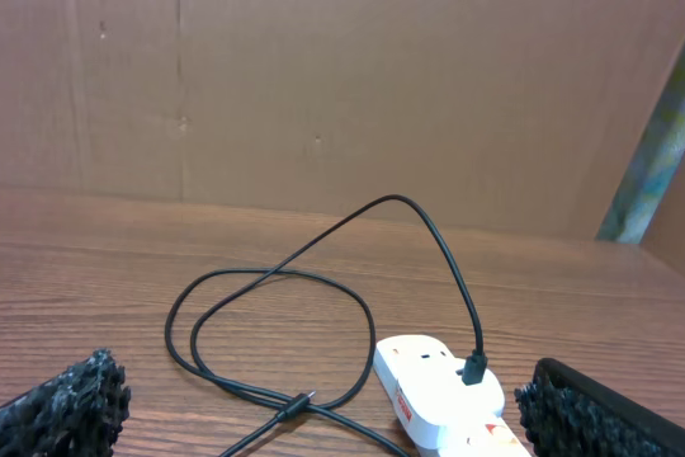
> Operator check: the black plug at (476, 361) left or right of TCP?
Right.
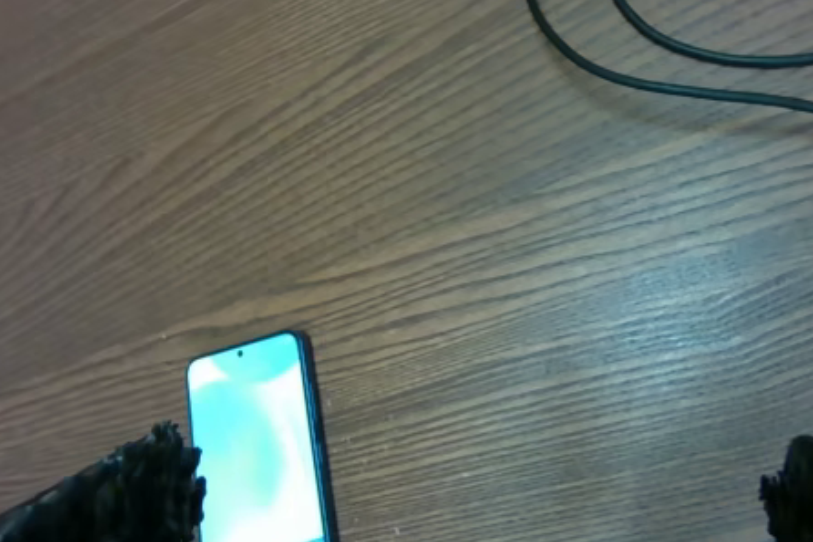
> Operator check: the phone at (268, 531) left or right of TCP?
Left.
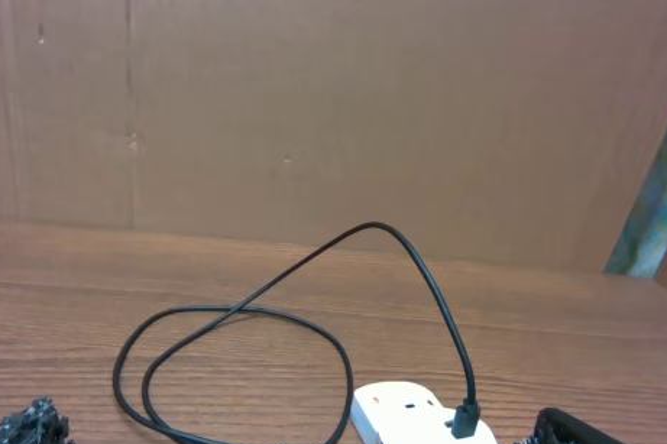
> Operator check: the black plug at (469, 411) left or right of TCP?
Right.
